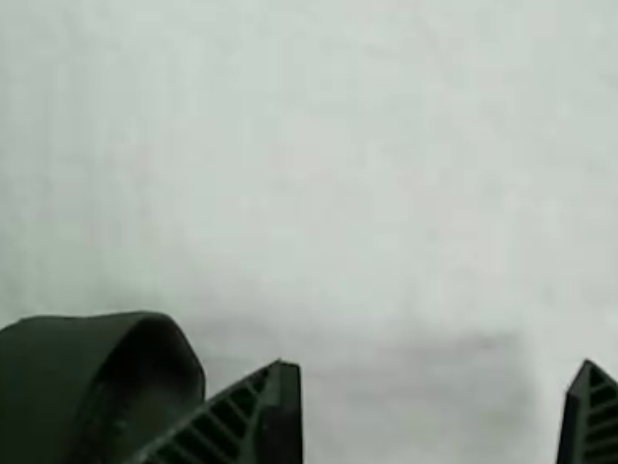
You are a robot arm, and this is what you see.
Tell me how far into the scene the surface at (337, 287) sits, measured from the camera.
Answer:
144 mm
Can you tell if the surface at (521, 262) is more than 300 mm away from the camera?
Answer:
No
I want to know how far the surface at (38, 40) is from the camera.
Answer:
163 mm
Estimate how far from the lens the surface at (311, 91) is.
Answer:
150 mm
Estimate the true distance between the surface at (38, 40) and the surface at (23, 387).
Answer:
79 mm
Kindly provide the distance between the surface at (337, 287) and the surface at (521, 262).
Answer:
35 mm
